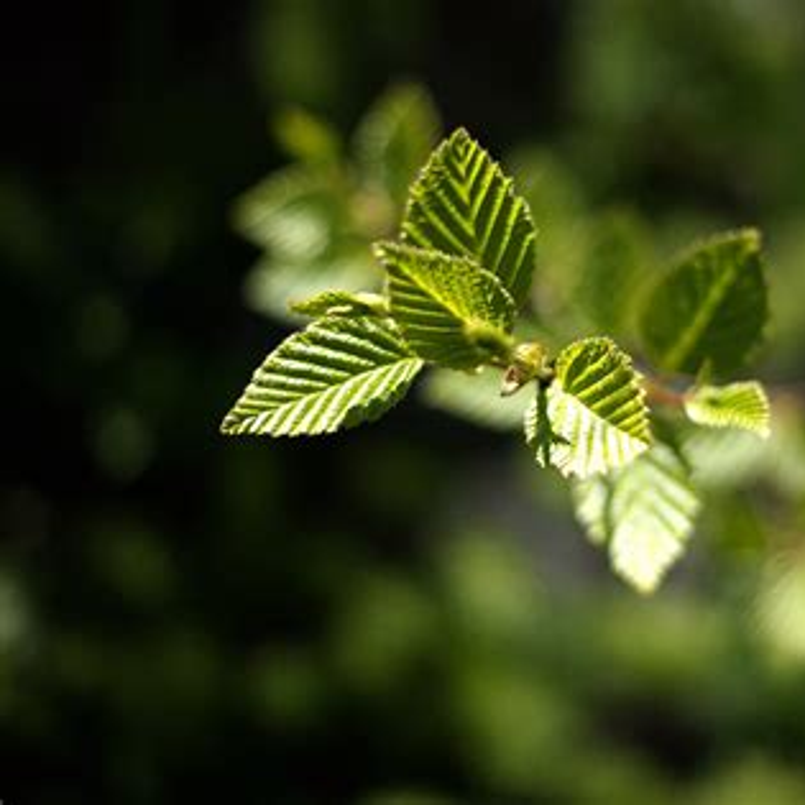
* **the green leaf at 325,379 distance to camera (cm):** 23.1
* **camera-to-point at 650,522 distance (cm):** 25.7
* **depth of the point at 504,223 (cm):** 24.4
* **farther-by the point at 675,323 vs the point at 594,382 (cm):** 4.9
